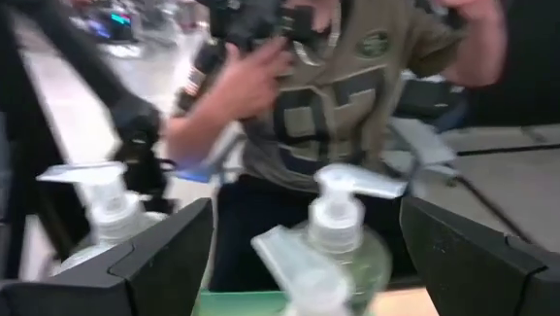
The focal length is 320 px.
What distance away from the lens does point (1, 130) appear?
0.722 feet

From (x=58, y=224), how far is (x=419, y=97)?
1720 mm

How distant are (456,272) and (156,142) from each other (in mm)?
505

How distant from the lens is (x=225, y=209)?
823mm

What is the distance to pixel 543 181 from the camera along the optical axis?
2.164m

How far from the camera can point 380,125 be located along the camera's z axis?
0.801 metres

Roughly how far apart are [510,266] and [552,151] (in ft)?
10.902

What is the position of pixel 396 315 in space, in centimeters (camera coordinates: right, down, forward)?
(13.5, 18.3, 36.3)

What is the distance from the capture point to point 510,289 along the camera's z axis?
0.203 ft

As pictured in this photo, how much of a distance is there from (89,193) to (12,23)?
0.506 ft

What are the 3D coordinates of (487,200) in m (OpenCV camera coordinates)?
(1.308, 0.269, 1.966)

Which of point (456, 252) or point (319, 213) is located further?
point (319, 213)

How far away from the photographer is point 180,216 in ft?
0.292

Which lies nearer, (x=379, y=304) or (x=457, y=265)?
(x=457, y=265)

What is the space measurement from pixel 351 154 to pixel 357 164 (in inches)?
1.60

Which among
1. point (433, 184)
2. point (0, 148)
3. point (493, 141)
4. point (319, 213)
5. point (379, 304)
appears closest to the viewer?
point (319, 213)

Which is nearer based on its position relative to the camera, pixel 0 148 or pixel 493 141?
pixel 0 148

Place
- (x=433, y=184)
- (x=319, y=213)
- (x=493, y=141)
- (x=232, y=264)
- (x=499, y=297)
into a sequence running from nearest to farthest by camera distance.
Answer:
(x=499, y=297), (x=319, y=213), (x=232, y=264), (x=433, y=184), (x=493, y=141)

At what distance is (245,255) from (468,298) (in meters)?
0.694

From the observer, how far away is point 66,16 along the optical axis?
0.426 m

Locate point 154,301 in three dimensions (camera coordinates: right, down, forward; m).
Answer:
(-0.026, 0.030, 0.067)

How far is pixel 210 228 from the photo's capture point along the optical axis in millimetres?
102

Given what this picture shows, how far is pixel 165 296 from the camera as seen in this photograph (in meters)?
0.072
